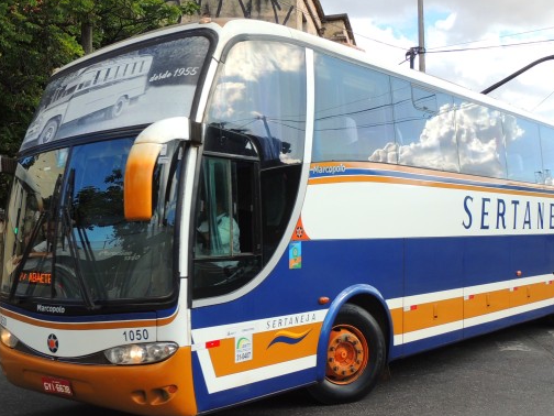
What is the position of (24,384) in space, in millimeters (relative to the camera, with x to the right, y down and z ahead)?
(-2064, 1443, 5264)

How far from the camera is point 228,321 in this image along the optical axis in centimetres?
490

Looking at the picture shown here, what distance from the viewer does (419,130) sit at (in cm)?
738

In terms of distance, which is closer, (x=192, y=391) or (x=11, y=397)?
(x=192, y=391)

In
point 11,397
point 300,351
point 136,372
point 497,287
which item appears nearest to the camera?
point 136,372

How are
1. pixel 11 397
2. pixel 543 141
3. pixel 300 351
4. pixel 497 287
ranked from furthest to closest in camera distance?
pixel 543 141
pixel 497 287
pixel 11 397
pixel 300 351

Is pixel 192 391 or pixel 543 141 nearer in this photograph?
pixel 192 391

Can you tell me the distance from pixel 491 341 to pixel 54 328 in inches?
284

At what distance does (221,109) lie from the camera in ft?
16.5

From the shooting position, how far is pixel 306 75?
19.4ft

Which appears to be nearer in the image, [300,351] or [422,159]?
[300,351]

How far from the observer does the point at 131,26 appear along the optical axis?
13410 mm

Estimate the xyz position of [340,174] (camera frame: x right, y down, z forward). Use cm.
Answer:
(61, -32, 608)

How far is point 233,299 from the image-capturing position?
4.97 meters

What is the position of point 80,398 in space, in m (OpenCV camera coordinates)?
(-1.48, 1.44, 4.84)

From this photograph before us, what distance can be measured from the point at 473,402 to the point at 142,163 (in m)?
4.27

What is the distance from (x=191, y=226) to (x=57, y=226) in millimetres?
1165

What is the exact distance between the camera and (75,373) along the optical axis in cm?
476

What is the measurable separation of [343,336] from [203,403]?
6.21 feet

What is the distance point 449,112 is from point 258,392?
457 cm

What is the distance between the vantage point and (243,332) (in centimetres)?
502

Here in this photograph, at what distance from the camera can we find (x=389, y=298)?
664 cm

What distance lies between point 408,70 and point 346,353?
11.2 ft
